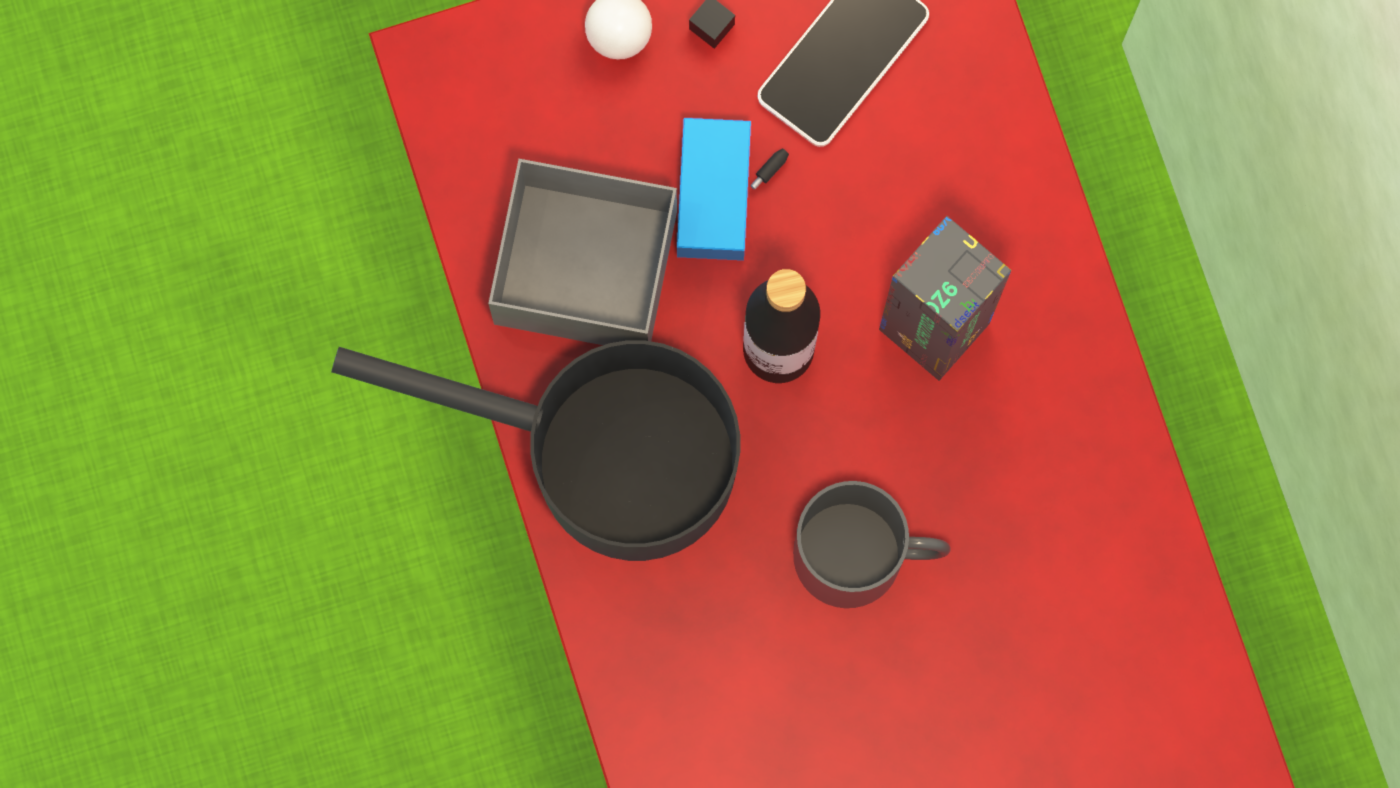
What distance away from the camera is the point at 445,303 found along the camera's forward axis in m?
3.831

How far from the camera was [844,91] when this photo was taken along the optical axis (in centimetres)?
294.9

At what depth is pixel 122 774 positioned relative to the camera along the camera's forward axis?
3.733 m

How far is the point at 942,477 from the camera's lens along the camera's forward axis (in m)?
2.895

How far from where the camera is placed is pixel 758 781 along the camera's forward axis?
2847 millimetres

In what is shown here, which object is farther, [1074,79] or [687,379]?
[1074,79]

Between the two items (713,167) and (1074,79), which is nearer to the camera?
(713,167)

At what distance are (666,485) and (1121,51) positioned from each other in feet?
3.964

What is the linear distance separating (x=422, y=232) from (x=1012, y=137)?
3.491 ft

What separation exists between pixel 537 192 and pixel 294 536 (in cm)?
95.5

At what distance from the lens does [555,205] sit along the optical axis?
2.935 meters

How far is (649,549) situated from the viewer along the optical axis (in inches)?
110.57

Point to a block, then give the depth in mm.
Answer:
(713,189), 2902 mm

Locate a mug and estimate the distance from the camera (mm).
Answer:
(855, 544), 2880 mm

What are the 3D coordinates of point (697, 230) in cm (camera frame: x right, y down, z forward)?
(-0.2, -13.6, 289.5)

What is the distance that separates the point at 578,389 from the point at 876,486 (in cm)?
28.0

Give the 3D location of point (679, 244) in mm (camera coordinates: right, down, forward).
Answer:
(-17, -124, 2893)

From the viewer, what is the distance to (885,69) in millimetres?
2953
